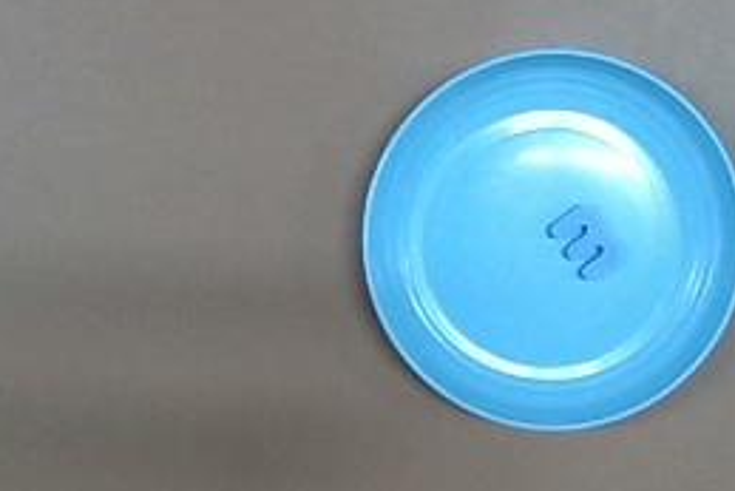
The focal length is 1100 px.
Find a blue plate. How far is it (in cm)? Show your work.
Location: (551, 239)
Edges: (554, 52), (554, 429)
Apparent size = 429 - 52 = 377 px
True size ~ 19.7 cm
Depth = focal length * true size / apparent size = 1100 * 19.7 / 377 = 57.5 cm
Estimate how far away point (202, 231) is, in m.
0.602
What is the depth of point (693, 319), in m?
0.575
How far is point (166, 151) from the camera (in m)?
0.599
